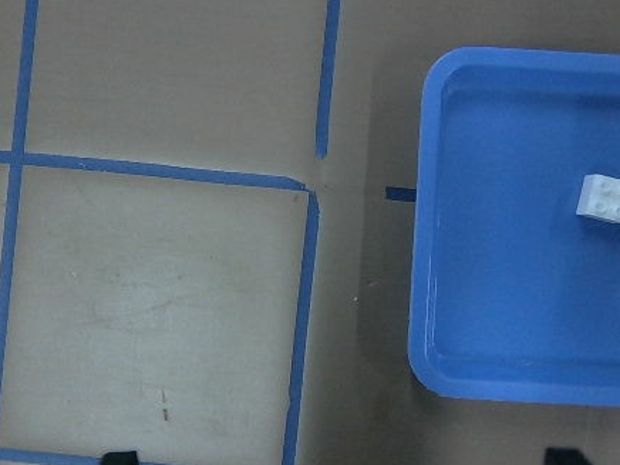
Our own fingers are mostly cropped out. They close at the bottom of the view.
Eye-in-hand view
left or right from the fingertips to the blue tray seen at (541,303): right
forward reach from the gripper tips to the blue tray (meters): 0.361
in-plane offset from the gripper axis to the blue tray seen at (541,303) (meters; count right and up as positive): (0.185, -0.048)
